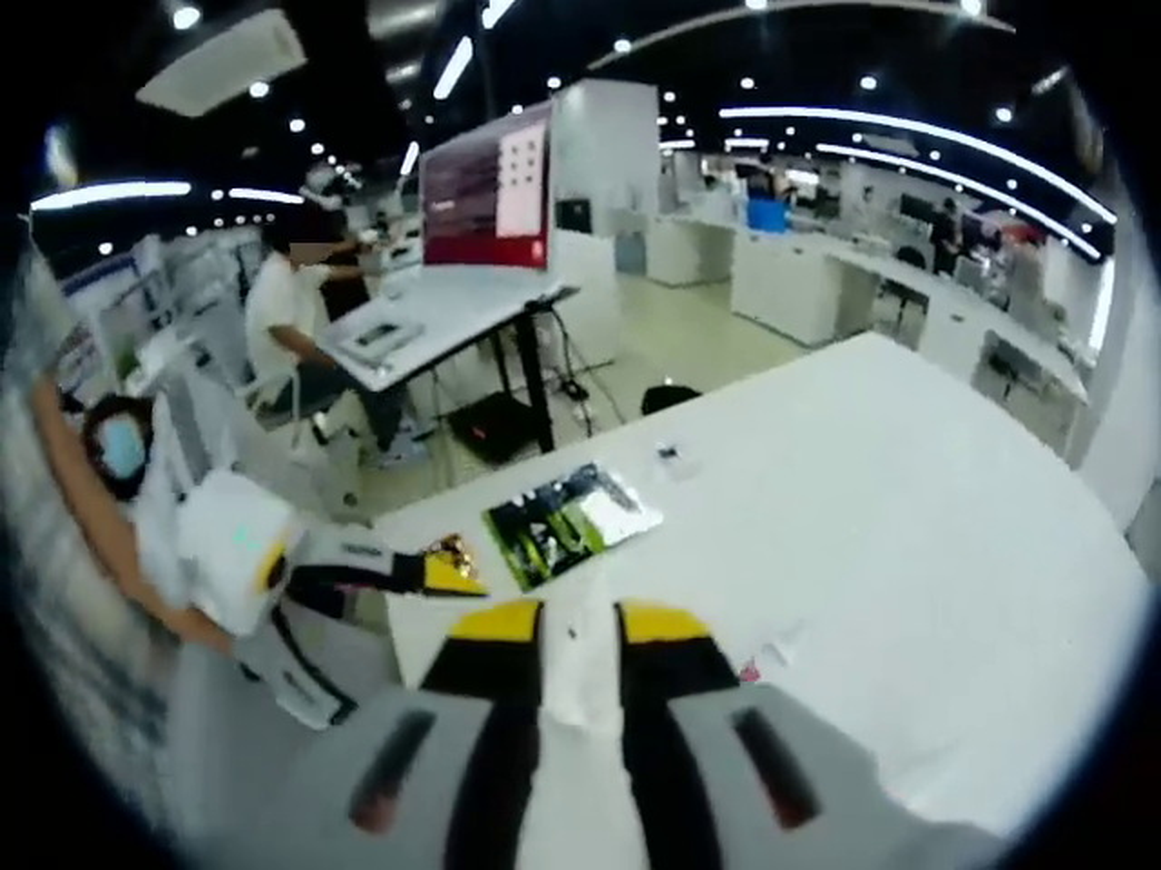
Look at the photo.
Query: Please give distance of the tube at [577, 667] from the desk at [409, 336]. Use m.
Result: ~0.358 m
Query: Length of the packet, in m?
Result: About 0.151 m, I think.
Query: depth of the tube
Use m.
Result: Depth: 0.260 m.
